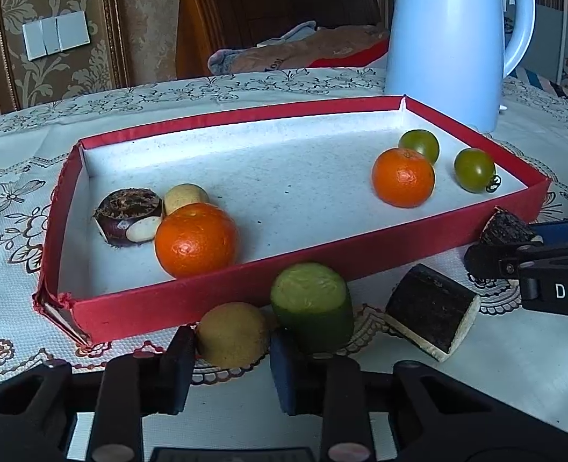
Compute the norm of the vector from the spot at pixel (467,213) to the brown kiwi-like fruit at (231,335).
5.9 inches
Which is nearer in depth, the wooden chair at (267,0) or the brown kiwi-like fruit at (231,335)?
The brown kiwi-like fruit
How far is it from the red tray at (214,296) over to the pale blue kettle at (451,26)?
15.3 inches
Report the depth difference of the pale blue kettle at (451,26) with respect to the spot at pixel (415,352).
7.9 inches
